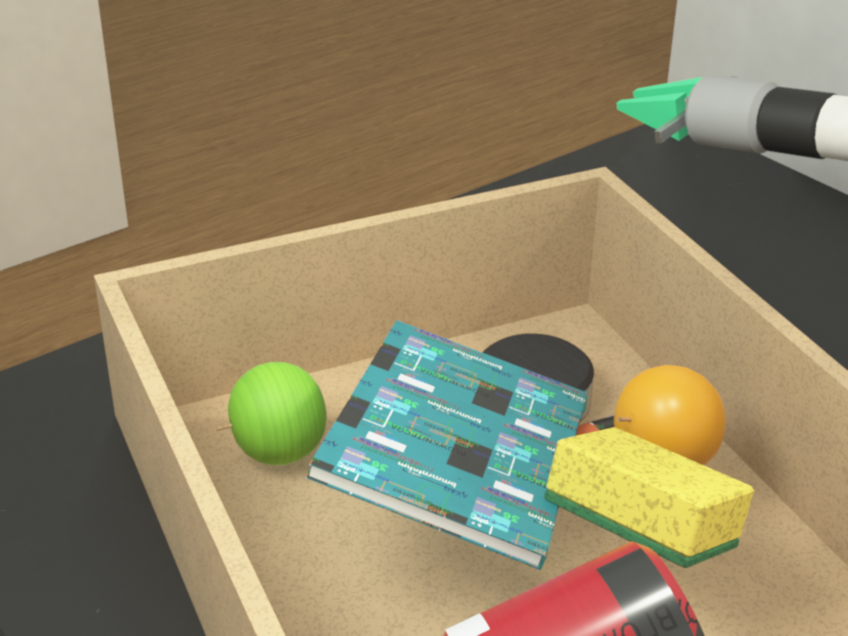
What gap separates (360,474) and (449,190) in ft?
6.112

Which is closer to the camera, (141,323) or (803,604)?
(803,604)

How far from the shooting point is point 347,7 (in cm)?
336.9

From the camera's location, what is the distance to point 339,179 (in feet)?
8.575

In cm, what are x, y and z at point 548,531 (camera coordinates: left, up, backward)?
(-7.0, -12.0, -75.4)

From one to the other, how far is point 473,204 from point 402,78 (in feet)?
6.796

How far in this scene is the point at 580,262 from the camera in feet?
3.505

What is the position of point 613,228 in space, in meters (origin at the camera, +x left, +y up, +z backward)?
(-0.145, 0.068, -1.028)

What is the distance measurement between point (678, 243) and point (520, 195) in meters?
0.129

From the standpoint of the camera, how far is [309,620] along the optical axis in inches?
31.72

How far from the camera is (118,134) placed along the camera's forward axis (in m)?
2.766

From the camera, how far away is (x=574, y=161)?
1310mm

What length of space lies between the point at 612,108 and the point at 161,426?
2.245m

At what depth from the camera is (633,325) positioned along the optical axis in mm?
1033

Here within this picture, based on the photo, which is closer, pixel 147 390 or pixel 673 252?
pixel 147 390

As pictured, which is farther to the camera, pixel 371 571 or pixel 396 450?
pixel 371 571

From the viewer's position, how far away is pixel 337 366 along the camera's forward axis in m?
1.020

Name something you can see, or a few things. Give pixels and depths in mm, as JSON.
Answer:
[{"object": "book", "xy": [453, 442], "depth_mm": 807}]
